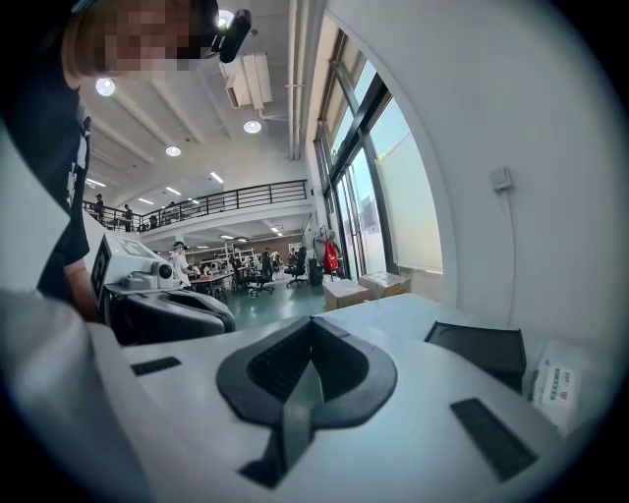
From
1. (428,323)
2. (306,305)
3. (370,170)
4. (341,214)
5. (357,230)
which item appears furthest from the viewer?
(341,214)

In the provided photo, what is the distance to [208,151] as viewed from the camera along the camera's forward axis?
418.6 centimetres

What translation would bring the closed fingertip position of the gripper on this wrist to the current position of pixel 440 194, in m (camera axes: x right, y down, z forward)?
(0.676, -0.336, 0.520)

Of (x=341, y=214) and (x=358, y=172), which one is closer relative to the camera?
(x=358, y=172)

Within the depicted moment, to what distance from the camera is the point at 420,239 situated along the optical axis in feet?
4.092

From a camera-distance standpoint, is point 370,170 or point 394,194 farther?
point 370,170

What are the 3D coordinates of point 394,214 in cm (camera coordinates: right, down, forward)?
(91.3, -37.3, 156.7)

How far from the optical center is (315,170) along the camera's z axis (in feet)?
14.104

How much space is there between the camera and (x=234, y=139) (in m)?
4.163

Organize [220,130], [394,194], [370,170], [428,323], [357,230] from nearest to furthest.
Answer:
[428,323]
[394,194]
[370,170]
[357,230]
[220,130]

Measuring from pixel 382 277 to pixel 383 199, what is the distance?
0.935 m

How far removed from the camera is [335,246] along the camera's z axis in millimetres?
3363

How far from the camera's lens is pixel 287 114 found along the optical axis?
11.414 feet

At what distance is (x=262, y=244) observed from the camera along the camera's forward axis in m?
5.012

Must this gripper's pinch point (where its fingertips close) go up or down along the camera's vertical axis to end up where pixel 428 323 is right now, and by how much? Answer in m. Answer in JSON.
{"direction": "down", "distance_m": 0.246}

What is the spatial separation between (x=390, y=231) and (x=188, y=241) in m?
6.711

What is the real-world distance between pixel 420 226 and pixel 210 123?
6125 millimetres

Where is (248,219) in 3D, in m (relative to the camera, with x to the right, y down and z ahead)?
(-2.281, -0.947, 4.803)

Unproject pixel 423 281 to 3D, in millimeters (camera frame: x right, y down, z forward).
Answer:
(1119, 355, 1322)

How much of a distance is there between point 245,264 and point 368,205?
13.591 ft

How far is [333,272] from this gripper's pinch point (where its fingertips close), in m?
3.449

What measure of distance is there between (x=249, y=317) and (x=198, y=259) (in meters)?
4.101

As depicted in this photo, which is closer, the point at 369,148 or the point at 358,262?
the point at 369,148

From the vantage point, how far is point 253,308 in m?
2.919

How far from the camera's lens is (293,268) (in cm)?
453.3

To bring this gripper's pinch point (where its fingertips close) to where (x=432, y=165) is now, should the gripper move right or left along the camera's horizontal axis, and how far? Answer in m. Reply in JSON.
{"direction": "right", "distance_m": 0.651}

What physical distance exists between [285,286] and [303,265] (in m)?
0.852
